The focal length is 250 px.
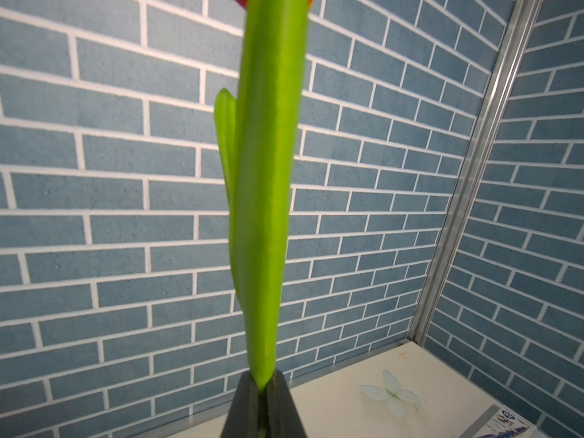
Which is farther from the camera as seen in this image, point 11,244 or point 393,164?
point 393,164

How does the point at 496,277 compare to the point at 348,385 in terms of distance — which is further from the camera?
the point at 496,277

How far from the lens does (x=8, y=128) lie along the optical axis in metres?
0.20

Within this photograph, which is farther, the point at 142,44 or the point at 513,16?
the point at 513,16

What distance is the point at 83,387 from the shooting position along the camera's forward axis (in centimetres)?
29.1

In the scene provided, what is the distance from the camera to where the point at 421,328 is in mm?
720

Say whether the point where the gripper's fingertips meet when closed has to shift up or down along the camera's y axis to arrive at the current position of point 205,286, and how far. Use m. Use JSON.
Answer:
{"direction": "down", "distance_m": 0.041}

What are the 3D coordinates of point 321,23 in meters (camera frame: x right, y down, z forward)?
(0.036, -0.243, 0.348)

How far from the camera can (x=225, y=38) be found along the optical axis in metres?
0.29

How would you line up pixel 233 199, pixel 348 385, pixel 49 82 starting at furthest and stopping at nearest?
pixel 348 385 → pixel 49 82 → pixel 233 199

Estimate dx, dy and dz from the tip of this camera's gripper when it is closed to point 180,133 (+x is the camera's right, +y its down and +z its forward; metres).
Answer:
(-0.124, -0.151, 0.193)

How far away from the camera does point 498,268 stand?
24.07 inches

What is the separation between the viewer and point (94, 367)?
293mm

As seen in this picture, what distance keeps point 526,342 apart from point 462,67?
1.793 ft

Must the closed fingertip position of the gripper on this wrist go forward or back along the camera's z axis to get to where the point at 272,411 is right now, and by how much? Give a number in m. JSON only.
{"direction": "back", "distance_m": 0.023}

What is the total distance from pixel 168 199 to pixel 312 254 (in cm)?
26.5

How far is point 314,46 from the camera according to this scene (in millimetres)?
351

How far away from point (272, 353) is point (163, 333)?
13.11 inches

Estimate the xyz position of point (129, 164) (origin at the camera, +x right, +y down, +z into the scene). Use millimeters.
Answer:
(-188, -58, 263)

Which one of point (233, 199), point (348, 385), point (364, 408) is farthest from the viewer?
point (348, 385)

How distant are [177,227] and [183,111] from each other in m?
0.13

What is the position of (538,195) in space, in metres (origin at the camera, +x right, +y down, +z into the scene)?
(0.486, -0.043, 0.563)

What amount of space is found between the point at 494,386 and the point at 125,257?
82.0cm

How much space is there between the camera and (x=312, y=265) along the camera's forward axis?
1.513 ft

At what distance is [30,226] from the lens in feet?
0.74

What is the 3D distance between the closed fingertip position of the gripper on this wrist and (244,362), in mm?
396

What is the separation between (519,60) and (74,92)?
779 mm
